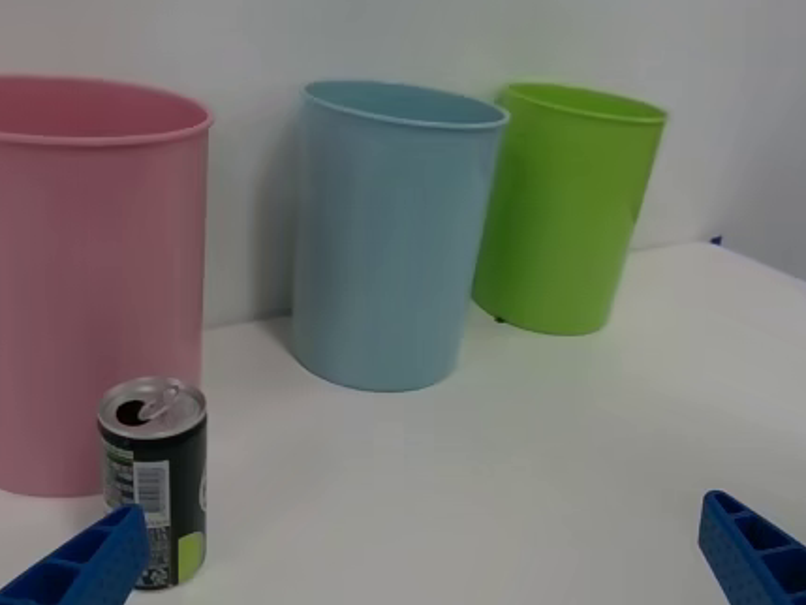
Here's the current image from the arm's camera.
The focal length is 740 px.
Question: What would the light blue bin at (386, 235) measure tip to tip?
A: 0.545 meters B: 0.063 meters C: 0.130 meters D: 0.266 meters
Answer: D

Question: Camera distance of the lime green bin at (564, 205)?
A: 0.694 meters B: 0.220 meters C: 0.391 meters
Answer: A

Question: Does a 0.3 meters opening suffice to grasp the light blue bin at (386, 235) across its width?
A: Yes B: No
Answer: A

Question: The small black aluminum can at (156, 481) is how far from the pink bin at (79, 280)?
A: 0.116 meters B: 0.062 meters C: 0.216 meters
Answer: A

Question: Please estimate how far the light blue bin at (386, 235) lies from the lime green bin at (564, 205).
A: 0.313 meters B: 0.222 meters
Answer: B

